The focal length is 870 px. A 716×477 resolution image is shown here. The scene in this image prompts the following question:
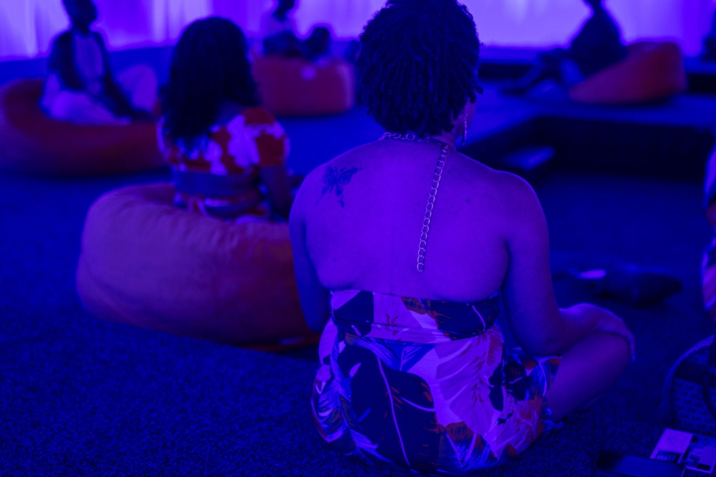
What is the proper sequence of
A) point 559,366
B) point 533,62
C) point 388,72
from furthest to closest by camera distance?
point 533,62 > point 559,366 > point 388,72

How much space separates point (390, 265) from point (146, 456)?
0.65m

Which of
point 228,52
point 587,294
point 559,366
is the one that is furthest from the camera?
point 587,294

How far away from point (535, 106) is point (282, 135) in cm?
379

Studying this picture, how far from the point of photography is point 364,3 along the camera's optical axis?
10054 millimetres

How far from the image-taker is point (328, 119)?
613cm

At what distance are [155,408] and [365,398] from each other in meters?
0.58

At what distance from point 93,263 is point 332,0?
795 centimetres

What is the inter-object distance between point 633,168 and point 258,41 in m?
4.99

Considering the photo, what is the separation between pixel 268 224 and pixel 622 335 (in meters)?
1.14

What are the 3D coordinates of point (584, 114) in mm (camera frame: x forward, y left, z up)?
(5662, -1498, 819)

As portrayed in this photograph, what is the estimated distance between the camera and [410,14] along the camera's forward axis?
1.39 m

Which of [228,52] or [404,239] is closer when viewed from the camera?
[404,239]

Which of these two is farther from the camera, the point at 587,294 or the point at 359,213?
the point at 587,294

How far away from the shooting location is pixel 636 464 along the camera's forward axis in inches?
62.5

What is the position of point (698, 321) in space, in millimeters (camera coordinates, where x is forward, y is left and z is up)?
(2853, -1137, -278)

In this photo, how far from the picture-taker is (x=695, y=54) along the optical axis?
8456mm

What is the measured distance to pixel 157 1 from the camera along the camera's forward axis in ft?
29.8

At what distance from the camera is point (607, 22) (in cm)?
610

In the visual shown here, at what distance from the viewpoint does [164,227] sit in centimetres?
256

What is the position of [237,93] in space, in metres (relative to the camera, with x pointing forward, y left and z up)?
(2.59, 0.36, 0.43)

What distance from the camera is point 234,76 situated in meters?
2.57

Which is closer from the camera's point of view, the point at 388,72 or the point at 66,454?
the point at 388,72
